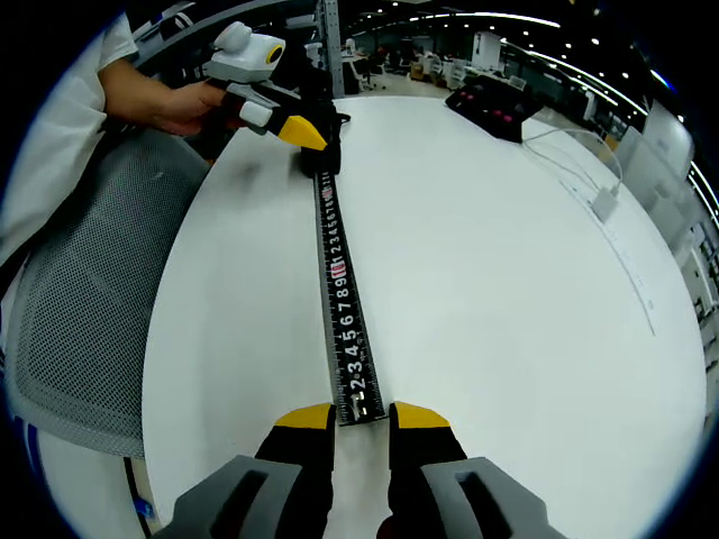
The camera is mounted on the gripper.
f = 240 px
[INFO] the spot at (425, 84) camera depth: 3086 millimeters
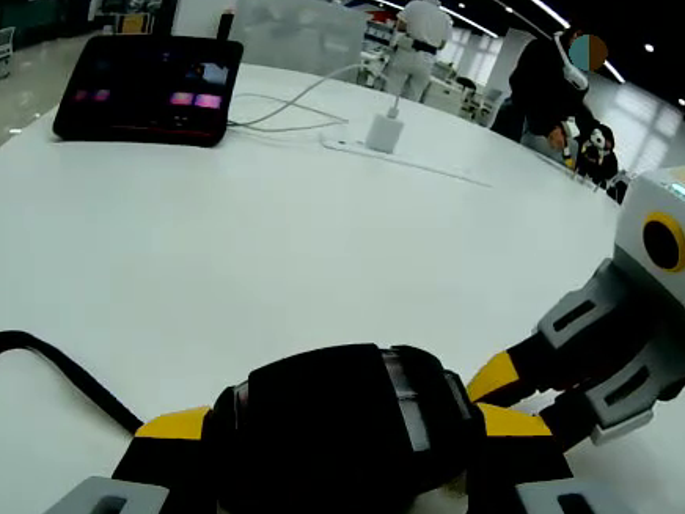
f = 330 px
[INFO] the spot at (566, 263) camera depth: 393 millimeters
